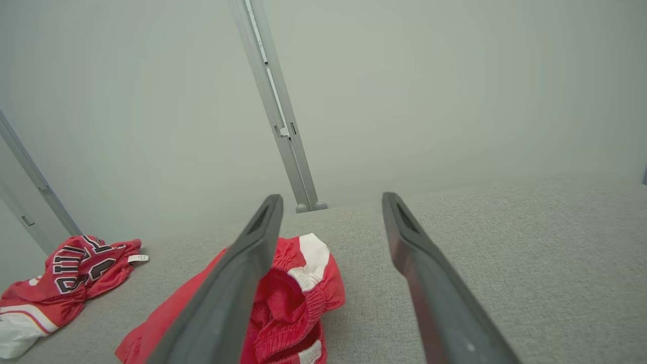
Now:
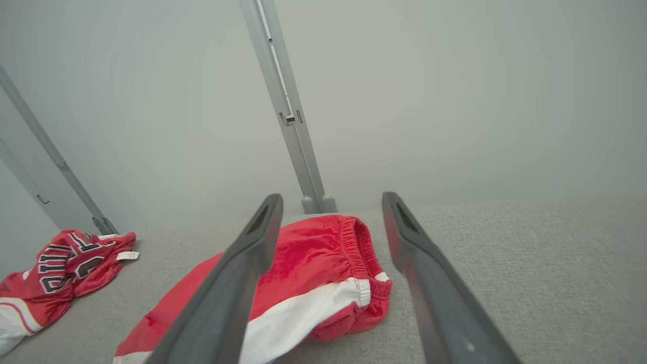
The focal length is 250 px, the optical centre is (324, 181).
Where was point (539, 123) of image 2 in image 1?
[499, 124]
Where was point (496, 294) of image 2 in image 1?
[483, 241]
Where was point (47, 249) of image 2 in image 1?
[61, 251]
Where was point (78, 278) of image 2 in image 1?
[90, 280]
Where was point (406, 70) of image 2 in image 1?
[386, 84]
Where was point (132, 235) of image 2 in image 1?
[138, 242]
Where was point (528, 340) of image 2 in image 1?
[512, 267]
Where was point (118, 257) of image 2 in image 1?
[129, 259]
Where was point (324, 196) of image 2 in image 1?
[318, 202]
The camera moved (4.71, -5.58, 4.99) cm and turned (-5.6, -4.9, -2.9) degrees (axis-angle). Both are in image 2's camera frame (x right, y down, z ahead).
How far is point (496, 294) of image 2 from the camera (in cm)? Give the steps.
Same point in image 1: (483, 241)
Lens distortion: small
With the camera's turn undone = (483, 241) rotated by (5.6, 4.9, 2.9) degrees = (508, 227)
Disparity in y = 227 - 294 = -67 px
Pixels from centre = 227 - 181 = 46 px
Depth = (focal length * move down - pixels from centre * move ahead) / disparity = (250 * (-5.58) - 46 * 4.99) / (-67) = (-1395 - 229.54) / (-67) = -1624.54 / (-67) = 24.2 cm
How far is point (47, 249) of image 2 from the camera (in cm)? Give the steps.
Same point in image 1: (61, 251)
Lens distortion: too large to triangulate
Estimated depth ~ 36.7 cm
